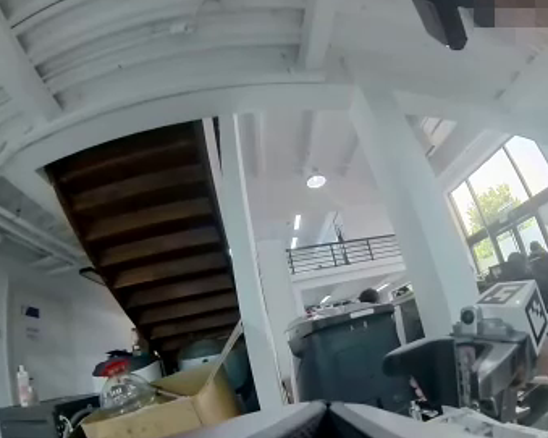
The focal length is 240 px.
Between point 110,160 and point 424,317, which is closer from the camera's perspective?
point 424,317

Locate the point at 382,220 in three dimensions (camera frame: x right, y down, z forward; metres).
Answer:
(2.878, -0.047, 6.214)

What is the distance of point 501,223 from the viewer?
4.977 metres

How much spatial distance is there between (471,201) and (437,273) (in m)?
7.228

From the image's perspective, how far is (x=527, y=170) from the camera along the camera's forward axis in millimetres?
4403

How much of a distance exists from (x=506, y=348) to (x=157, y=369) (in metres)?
2.210

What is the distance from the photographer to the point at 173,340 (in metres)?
2.834

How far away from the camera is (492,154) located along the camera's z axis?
5.392m

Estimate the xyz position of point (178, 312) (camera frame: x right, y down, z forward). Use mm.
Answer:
(-1107, 1001, 2584)

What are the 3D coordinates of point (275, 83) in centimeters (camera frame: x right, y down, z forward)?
(-1.1, -84.7, 151.7)

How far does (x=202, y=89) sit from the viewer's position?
1.478 meters

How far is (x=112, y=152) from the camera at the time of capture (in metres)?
1.835

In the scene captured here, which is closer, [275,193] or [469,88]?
[469,88]

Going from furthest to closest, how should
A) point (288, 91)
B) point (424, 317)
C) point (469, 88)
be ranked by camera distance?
point (469, 88) → point (288, 91) → point (424, 317)

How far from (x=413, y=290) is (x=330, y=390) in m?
0.662

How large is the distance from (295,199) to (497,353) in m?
5.694

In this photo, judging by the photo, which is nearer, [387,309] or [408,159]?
[387,309]

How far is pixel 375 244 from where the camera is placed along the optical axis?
20.899ft

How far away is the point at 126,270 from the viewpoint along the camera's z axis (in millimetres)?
2340

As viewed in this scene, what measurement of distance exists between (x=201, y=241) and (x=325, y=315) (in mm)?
1473

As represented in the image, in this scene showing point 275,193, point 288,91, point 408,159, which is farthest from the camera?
point 275,193

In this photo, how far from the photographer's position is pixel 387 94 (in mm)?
1488

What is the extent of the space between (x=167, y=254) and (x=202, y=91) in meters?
1.491
